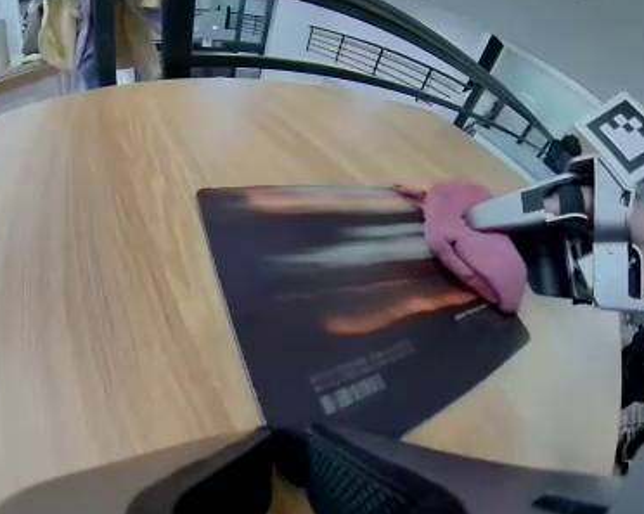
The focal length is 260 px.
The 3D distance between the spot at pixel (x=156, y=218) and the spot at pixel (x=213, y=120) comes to 19.7 centimeters.
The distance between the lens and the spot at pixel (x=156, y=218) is 15.4 centimeters.
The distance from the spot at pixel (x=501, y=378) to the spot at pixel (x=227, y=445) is 18.0 centimeters.
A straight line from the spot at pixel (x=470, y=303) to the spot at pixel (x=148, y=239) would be 23.7 centimeters long.
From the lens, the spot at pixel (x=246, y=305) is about 13.2 centimeters away.
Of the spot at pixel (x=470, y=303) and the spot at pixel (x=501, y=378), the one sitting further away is the spot at pixel (x=470, y=303).
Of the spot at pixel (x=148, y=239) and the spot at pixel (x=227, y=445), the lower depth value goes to the spot at pixel (x=227, y=445).
